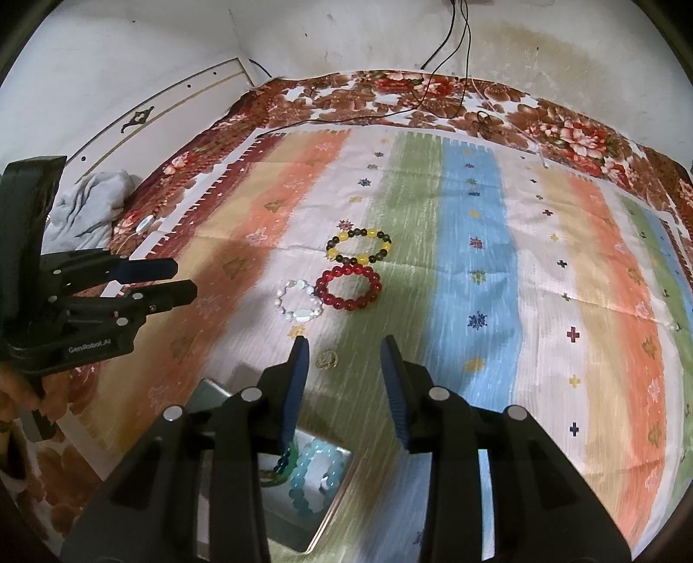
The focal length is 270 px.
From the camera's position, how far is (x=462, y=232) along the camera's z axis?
0.348 meters

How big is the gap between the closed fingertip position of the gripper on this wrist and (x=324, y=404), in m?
0.139

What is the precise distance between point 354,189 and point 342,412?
34.8cm

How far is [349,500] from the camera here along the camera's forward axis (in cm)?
17.4

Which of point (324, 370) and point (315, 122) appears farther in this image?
point (315, 122)

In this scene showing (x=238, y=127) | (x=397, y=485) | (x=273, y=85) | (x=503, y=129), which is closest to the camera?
(x=397, y=485)

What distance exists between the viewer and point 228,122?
753 millimetres

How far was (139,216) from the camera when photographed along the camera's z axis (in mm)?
481

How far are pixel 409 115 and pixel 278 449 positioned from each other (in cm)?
77.2

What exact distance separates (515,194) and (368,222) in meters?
0.284

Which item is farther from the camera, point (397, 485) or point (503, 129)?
point (503, 129)

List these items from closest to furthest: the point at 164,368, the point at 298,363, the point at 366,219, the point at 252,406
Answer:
the point at 252,406
the point at 298,363
the point at 164,368
the point at 366,219

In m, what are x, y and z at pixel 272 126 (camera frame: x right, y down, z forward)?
(-0.220, -0.456, 0.676)

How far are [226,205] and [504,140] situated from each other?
679mm

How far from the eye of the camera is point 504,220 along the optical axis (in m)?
0.357

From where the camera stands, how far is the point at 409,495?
0.556 feet

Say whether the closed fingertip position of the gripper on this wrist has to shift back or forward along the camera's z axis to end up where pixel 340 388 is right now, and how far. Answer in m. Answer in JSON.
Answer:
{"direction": "forward", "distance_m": 0.117}

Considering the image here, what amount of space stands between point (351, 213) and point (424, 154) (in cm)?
23.6

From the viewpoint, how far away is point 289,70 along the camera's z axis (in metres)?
0.886

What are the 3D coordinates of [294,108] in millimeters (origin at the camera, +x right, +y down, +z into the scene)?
(-171, -561, 728)

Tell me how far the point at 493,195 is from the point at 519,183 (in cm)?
9.2

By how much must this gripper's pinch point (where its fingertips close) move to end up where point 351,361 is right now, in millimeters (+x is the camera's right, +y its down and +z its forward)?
(4, 46, 132)

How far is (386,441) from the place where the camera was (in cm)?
20.7

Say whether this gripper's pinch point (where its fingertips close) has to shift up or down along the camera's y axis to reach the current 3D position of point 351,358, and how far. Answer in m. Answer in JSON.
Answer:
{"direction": "down", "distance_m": 0.043}

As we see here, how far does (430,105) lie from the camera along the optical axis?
65.0 centimetres

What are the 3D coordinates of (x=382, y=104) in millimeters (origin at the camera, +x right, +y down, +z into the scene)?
(108, -527, 669)

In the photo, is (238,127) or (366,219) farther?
(238,127)
